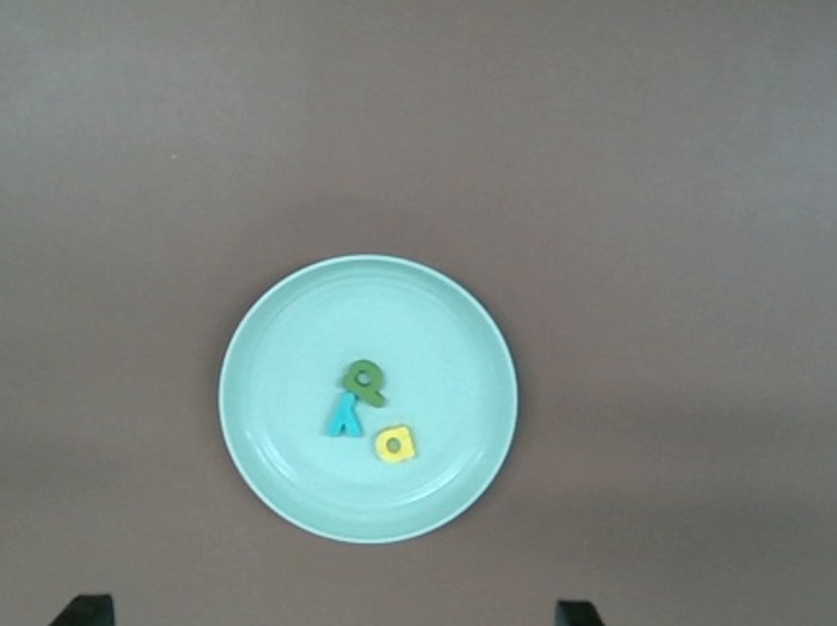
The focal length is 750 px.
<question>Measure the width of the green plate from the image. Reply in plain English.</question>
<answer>I'd say 20 centimetres.</answer>
